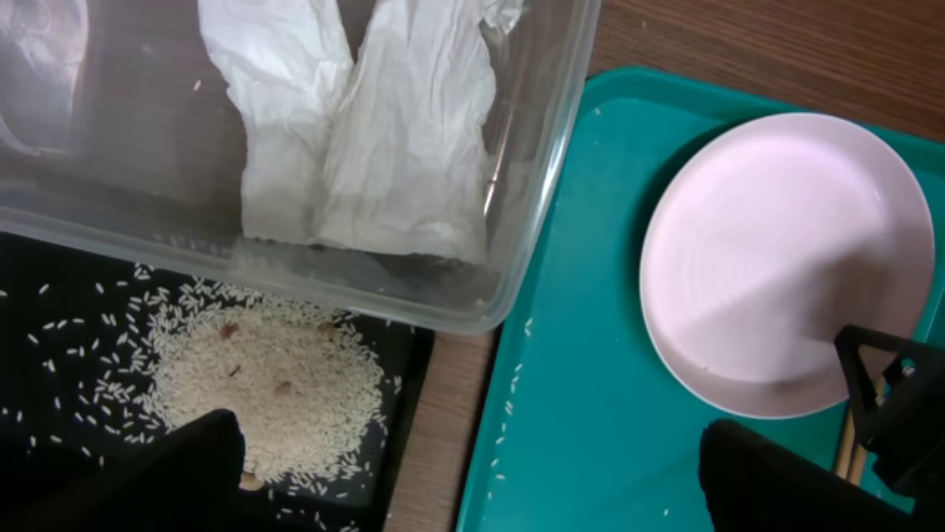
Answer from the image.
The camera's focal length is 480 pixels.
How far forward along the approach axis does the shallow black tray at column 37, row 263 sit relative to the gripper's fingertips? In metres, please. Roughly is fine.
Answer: Approx. 0.18 m
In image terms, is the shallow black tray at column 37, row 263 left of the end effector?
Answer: Yep
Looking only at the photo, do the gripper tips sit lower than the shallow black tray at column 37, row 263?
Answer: Yep
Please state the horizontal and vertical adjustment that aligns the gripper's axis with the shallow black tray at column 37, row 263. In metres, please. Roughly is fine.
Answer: Left by 0.25 m / down by 0.05 m
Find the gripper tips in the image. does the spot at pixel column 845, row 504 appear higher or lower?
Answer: Lower
